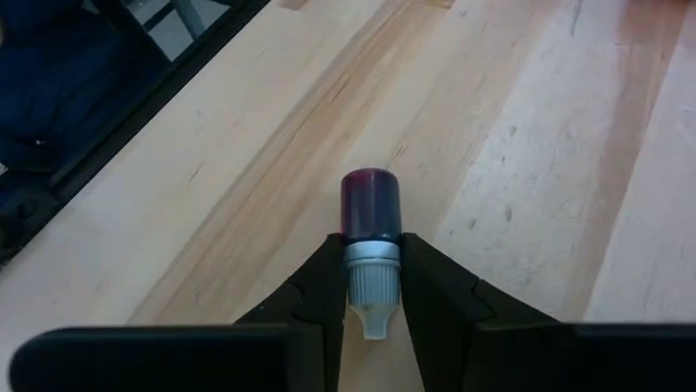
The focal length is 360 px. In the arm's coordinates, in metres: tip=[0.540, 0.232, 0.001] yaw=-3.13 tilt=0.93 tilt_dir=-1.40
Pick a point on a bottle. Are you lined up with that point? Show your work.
Bottle: pixel (371, 235)
Going straight down, the gripper lands at: (379, 254)
Error right in the picture ≈ -0.001 m
Error up in the picture ≈ 0.002 m
Picture right, in the arm's axes = (cos(yaw), sin(yaw)) = (cos(-3.13), sin(-3.13)) = (-1.000, -0.012)
Picture up, in the arm's axes = (-sin(yaw), cos(yaw)) = (0.012, -1.000)
Move = error right × picture right + error up × picture up = -0.001 × (-1.000, -0.012) + 0.002 × (0.012, -1.000) = (0.001, -0.002) m
New position = tip + move = (0.540, 0.232) + (0.001, -0.002) = (0.541, 0.230) m
Length of the move = √(0.001² + (-0.002)²) = 0.002 m
Lined up (within 0.02 m)? 0.002 < 0.02, so yes
